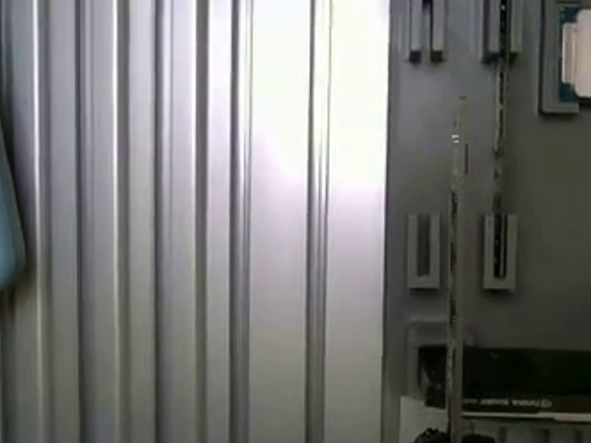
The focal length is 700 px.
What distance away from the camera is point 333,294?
1.168ft

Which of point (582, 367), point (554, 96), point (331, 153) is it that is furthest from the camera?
point (331, 153)

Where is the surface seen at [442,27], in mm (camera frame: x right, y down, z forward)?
(68, -90, 322)

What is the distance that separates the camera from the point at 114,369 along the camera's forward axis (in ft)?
1.22

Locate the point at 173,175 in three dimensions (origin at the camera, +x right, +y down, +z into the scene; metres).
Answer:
(-0.060, -0.023, 0.366)

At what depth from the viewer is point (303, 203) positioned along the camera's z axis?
0.36 meters

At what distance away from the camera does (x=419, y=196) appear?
13.48 inches

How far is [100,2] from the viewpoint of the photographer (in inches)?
14.49

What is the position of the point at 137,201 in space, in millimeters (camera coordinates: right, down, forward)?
(-78, -10, 369)

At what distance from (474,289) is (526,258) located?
0.03m

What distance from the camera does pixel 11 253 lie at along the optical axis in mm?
342

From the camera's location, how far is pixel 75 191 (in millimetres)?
372

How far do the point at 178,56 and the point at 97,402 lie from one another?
0.18 metres

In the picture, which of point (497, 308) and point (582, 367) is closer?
point (582, 367)

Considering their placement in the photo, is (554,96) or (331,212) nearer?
(554,96)

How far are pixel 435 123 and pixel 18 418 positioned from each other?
0.26 meters

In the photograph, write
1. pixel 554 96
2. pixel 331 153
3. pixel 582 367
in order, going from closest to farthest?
1. pixel 582 367
2. pixel 554 96
3. pixel 331 153

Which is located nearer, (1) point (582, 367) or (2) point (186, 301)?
(1) point (582, 367)

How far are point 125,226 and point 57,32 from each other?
0.10 metres

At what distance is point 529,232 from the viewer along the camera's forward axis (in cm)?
33.5

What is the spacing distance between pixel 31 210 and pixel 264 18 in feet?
0.50

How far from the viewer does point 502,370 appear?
11.40 inches

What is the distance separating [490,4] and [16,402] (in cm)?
31.0
